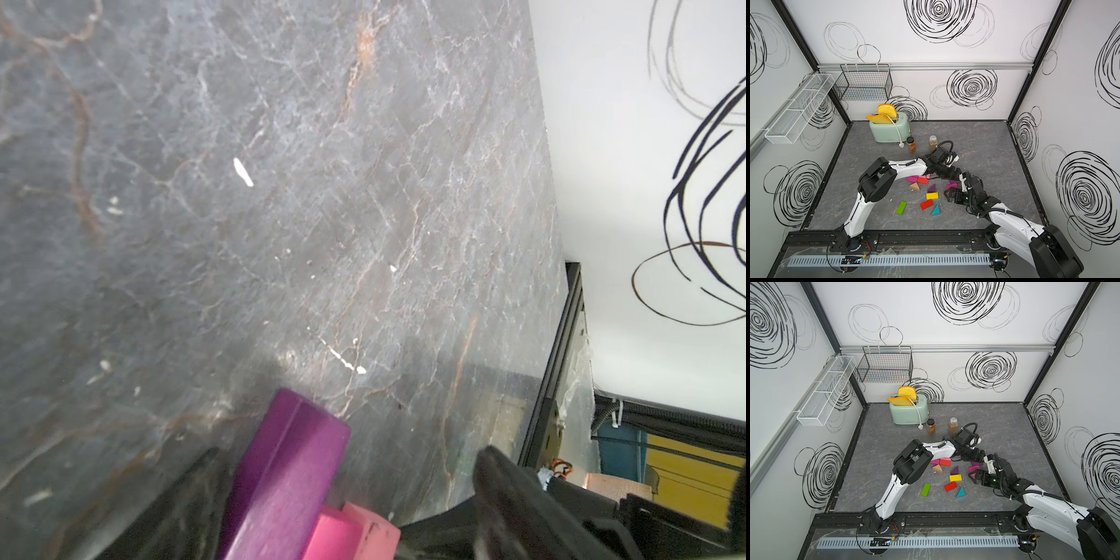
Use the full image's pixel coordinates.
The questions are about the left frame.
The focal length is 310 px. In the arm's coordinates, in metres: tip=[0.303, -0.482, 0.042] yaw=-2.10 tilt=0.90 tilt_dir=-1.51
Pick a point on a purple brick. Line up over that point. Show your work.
Purple brick: pixel (289, 474)
Spot straight below the gripper: (322, 444)
Gap right in the picture ≈ -0.012 m
Gap up in the picture ≈ -0.005 m
Picture right, in the arm's axes = (cos(yaw), sin(yaw)) = (cos(-2.10), sin(-2.10)) = (-0.505, -0.863)
Picture up, in the arm's axes = (-sin(yaw), cos(yaw)) = (0.863, -0.505)
Move = gap right × picture right + gap up × picture up = -0.012 × (-0.505, -0.863) + (-0.005) × (0.863, -0.505) = (0.002, 0.013) m
New position = tip + move = (0.303, -0.482) + (0.002, 0.013) = (0.305, -0.469) m
Distance to move = √(0.002² + 0.013²) = 0.013 m
Lined up to begin with (within 0.02 m)? 0.013 < 0.02, so yes
